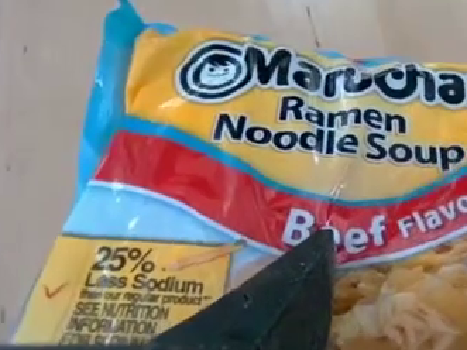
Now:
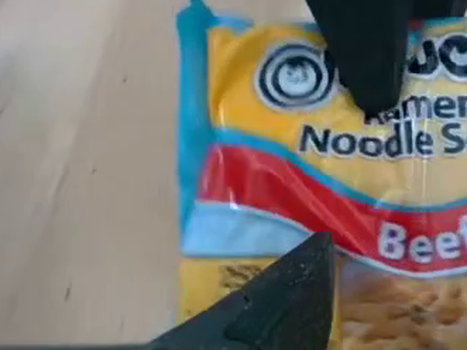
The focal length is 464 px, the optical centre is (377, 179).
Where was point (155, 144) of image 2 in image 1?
[76, 124]
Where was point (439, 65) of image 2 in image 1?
moved
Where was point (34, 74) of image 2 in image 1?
out of view
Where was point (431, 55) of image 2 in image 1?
moved
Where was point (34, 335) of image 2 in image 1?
out of view
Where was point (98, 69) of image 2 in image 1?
out of view
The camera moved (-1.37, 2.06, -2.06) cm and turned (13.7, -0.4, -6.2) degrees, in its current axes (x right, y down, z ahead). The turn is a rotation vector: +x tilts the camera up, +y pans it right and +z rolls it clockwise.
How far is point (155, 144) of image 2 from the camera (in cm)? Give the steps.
Match in image 1: (76, 124)
Lens distortion: small
Without the rotation = (76, 124) rotated by (-13.7, 0.4, 6.2) degrees = (85, 203)
Parallax in x = 85 - 155 = -70 px
Pixels from centre = 85 - 377 = -292 px
Depth = (focal length * move right - pixels from centre * move ahead) / parallax = (464 * (-1.37) - (-292) * (-2.06)) / (-70) = (-635.68 - 601.52) / (-70) = -1237.2 / (-70) = 17.7 cm
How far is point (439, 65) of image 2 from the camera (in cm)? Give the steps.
Match in image 1: it moved, so can't triangulate
Estimated depth ≈ 12.2 cm
